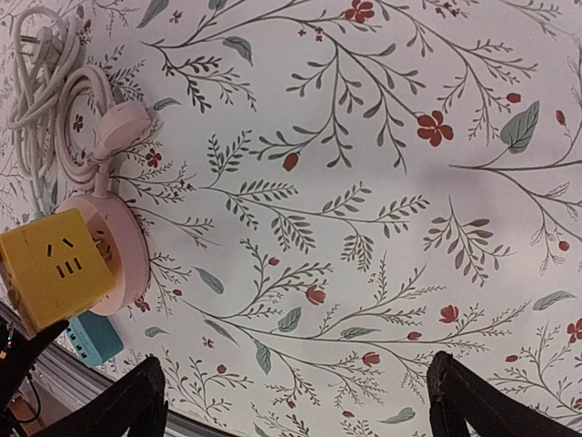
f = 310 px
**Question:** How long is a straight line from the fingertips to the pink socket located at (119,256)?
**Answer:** roughly 160 mm

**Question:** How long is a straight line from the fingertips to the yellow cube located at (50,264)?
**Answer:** roughly 148 mm

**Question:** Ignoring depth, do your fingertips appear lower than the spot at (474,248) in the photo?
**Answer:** yes

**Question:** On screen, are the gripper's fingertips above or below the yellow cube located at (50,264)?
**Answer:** below

